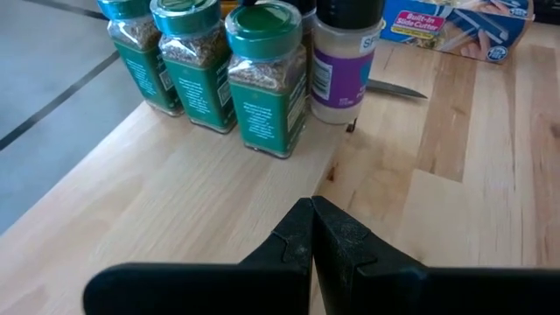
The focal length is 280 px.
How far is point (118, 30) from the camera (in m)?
0.203
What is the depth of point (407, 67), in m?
0.362
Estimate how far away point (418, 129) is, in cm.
30.1
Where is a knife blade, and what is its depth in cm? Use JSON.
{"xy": [395, 88], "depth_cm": 33.5}
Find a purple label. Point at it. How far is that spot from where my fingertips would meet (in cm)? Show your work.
Where the fingertips would meet: at (308, 209), depth ≈ 11.0 cm
Purple label: at (343, 66), depth ≈ 20.2 cm
Ahead = object depth - fingertip depth = 20.2 - 11.0 = 9.2 cm
Right of the fingertips ≈ 3.4 cm
Down from the fingertips ≈ -8.6 cm
Distance = √(ahead² + right² + down²) = √(9.2² + 3.4² + (-8.6)²) = 13.0 cm
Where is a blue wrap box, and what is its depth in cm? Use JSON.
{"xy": [455, 21], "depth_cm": 34.3}
